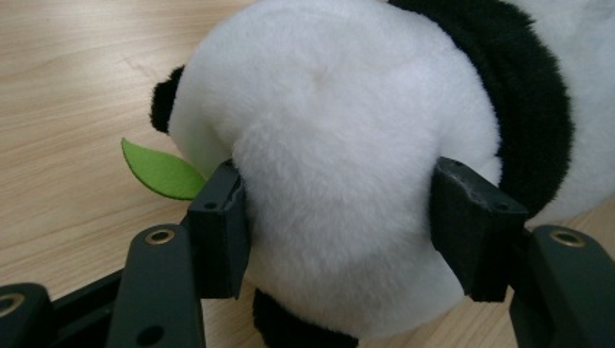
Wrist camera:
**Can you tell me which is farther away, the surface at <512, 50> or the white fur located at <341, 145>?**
surface at <512, 50>

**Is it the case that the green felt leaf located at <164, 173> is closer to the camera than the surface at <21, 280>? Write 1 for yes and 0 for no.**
0

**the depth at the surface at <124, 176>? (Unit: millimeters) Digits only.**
169

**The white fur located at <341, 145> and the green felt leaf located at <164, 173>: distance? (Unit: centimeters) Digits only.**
11.7

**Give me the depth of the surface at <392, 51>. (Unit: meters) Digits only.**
0.106

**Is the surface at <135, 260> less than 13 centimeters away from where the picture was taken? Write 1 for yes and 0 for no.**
1

